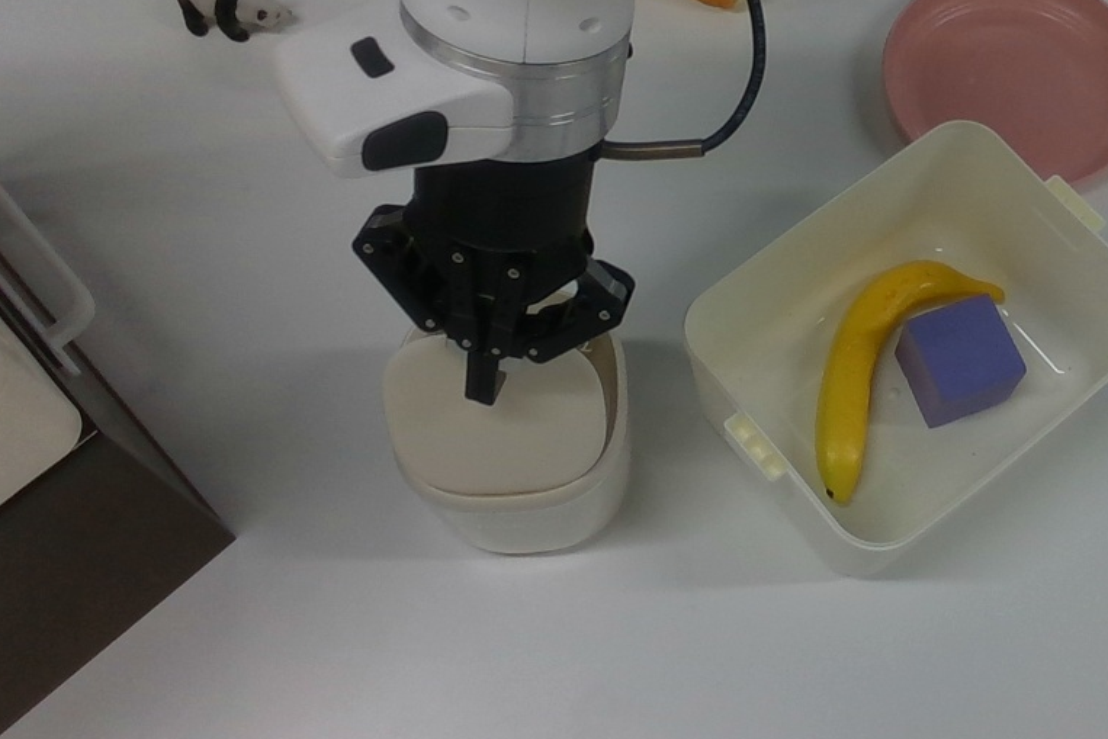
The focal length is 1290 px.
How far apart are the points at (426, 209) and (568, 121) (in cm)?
8.5
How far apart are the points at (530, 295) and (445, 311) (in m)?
0.05
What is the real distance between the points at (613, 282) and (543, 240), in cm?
6.1
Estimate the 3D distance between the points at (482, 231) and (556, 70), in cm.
9.0
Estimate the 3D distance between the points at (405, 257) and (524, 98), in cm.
15.3
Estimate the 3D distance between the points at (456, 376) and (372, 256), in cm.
8.3
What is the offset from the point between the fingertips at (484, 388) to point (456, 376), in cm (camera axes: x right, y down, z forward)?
-1.1, -0.7, -1.3
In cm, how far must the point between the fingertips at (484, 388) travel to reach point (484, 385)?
1.9
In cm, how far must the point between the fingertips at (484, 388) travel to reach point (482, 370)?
2.9
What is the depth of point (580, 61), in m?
0.47
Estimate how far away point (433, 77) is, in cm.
46.5
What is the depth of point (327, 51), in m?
0.48
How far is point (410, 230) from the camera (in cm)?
57.1
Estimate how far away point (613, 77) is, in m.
0.49
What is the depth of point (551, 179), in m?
0.52
